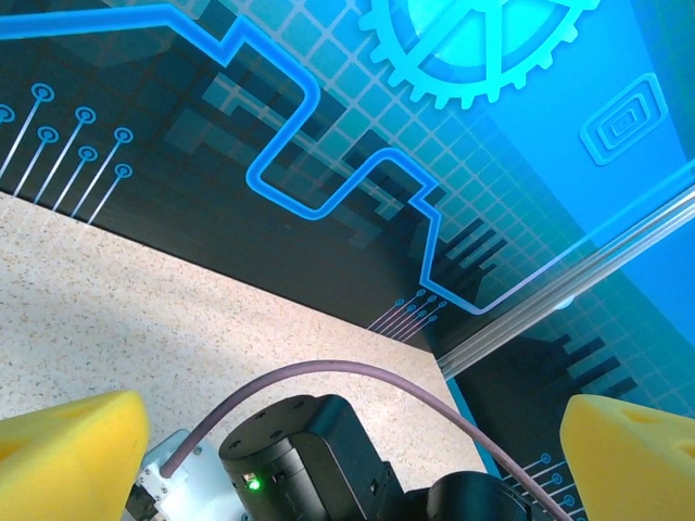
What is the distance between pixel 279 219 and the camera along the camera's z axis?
571 millimetres

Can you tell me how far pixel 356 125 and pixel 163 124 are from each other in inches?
8.45

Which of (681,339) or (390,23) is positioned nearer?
(390,23)

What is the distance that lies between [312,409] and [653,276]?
80.5cm

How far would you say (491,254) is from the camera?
754 millimetres

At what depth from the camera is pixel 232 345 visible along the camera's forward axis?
0.53 metres

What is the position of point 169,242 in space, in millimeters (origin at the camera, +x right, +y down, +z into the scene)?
(-230, -22, 546)

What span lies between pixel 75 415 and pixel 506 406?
36.41 inches

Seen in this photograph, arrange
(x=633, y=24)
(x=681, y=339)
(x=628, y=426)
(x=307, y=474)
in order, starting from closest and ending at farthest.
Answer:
1. (x=628, y=426)
2. (x=307, y=474)
3. (x=633, y=24)
4. (x=681, y=339)

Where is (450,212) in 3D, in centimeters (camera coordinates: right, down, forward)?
(15.8, -7.3, 65.0)

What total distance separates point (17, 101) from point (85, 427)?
1.456ft

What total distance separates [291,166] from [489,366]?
0.66 metres

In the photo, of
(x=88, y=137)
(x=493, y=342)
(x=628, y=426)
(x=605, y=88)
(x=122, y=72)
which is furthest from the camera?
(x=493, y=342)

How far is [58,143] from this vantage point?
0.42 meters

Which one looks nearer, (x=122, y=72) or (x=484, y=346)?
(x=122, y=72)

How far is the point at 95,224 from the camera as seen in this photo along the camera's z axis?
0.50 m

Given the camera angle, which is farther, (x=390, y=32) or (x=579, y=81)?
(x=579, y=81)

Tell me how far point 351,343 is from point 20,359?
48.5 cm

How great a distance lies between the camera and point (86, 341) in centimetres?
39.8

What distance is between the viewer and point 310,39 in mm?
423

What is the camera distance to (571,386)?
0.80 m

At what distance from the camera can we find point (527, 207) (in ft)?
2.27

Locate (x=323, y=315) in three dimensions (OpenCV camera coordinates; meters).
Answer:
(-0.042, 0.095, 0.730)
